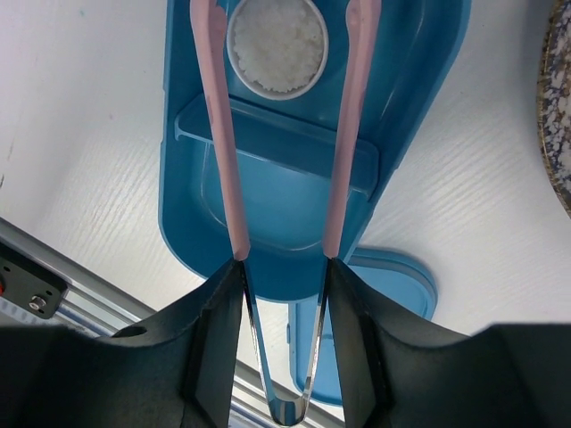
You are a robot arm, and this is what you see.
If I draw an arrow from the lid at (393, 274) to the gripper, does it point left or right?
Left
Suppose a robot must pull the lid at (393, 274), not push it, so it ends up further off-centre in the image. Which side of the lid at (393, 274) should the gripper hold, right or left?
Right
